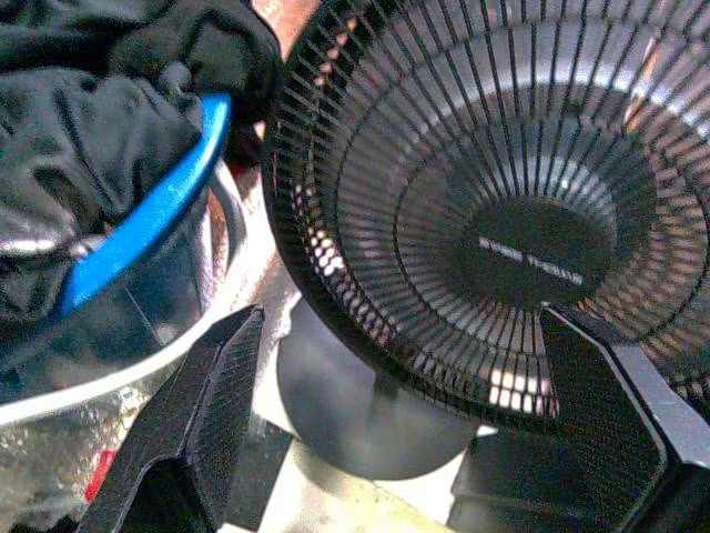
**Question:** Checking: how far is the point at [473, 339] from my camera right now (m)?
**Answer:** 0.301

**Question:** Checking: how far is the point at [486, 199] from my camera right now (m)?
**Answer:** 0.237

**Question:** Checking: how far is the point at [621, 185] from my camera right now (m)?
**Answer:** 0.212

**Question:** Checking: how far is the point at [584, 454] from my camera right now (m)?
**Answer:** 0.091

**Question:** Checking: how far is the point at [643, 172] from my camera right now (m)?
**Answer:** 0.204

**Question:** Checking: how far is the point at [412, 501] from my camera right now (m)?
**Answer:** 0.621

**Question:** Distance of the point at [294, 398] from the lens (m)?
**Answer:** 0.628

